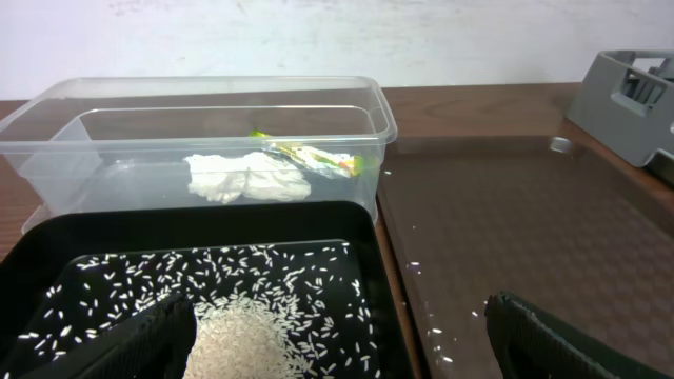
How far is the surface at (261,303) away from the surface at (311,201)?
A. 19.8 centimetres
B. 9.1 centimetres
B.

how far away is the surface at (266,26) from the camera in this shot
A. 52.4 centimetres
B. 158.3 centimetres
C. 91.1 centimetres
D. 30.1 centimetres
A.

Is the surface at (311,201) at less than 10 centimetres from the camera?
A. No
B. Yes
A.

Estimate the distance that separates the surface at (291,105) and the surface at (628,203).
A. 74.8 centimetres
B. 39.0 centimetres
B.

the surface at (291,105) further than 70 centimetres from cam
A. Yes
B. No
B.

